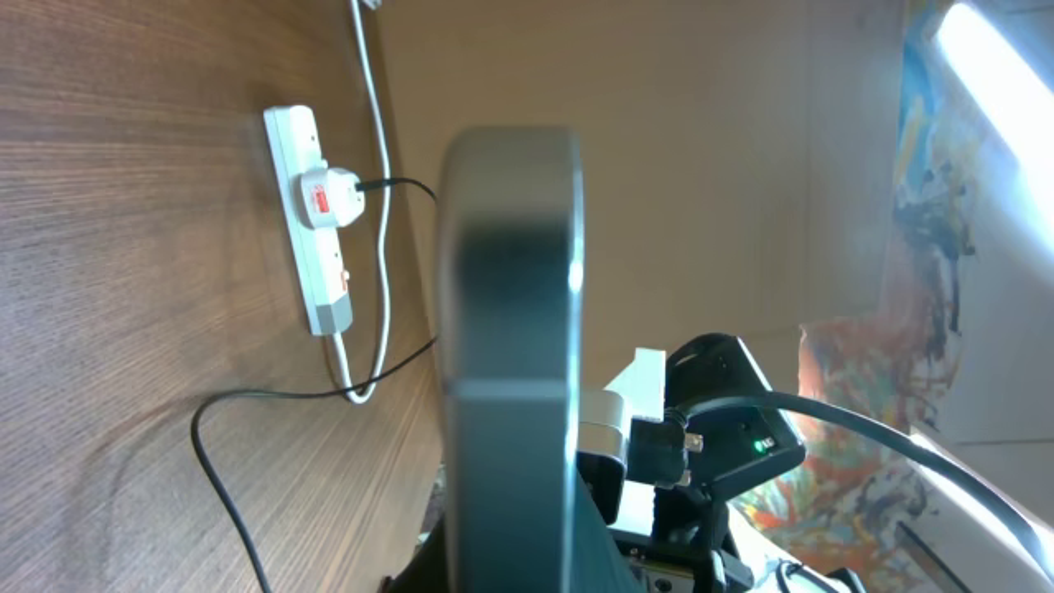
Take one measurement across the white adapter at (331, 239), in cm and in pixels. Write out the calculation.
Real span: about 20.1 cm
Edge pixels: (302, 106), (350, 325)
Span in the image = sqrt((350 - 302)^2 + (325 - 106)^2) = 224 px
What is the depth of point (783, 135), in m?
0.816
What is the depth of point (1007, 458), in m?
2.552
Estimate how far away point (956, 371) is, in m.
2.510
